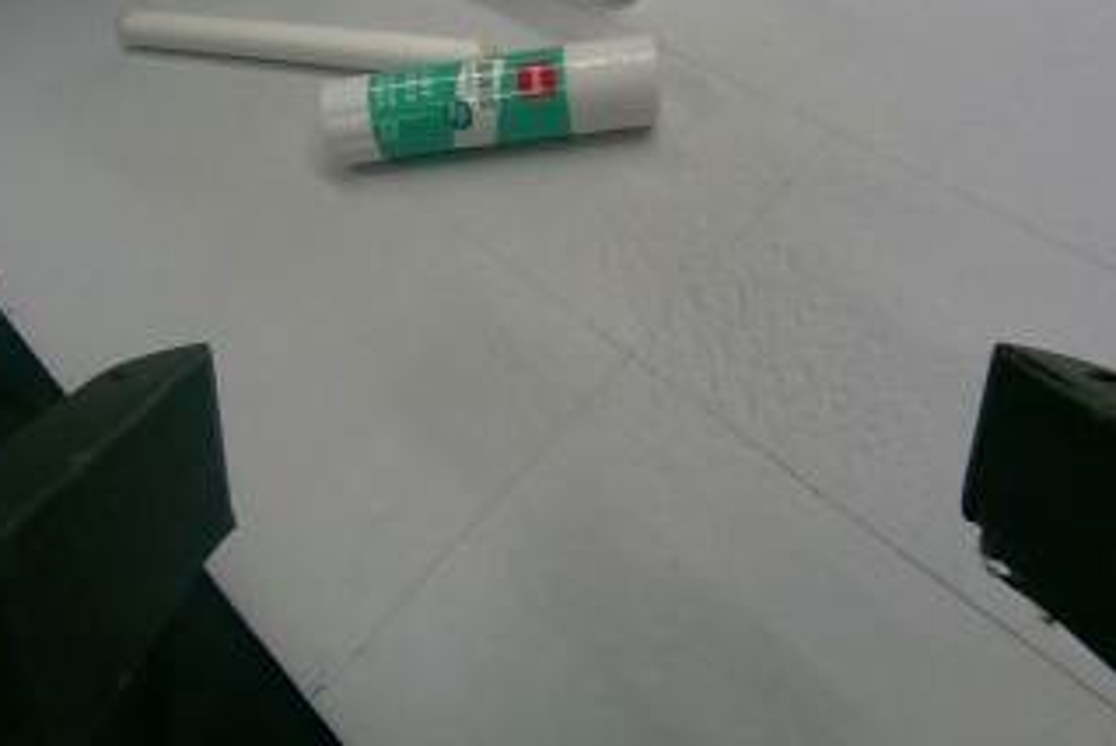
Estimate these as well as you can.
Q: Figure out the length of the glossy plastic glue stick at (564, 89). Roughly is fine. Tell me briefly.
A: It's 0.09 metres long.
